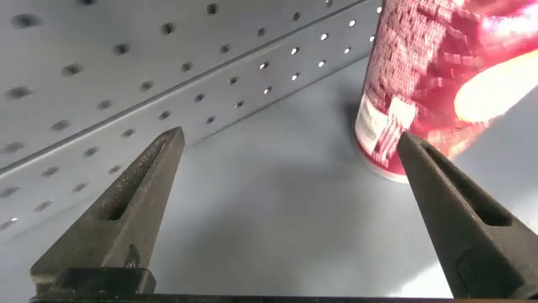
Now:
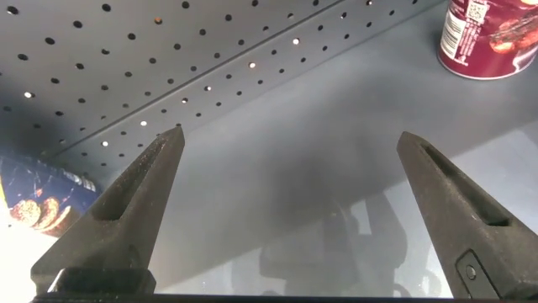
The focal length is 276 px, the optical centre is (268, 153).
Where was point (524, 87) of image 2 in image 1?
hidden
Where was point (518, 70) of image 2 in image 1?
hidden
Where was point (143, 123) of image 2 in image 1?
out of view
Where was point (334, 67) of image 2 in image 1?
[224, 145]
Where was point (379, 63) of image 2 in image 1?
[282, 143]
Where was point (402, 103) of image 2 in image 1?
[311, 210]
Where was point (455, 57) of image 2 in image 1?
[373, 154]
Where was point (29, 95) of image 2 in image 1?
out of view
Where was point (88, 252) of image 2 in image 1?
on the gripper
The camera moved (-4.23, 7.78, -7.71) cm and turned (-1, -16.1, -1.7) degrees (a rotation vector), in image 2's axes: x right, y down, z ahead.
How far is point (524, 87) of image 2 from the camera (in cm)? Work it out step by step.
In image 1: hidden, so can't triangulate
Depth ~ 21.2 cm
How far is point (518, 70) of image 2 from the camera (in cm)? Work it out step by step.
In image 1: hidden, so can't triangulate
Depth ~ 21.6 cm
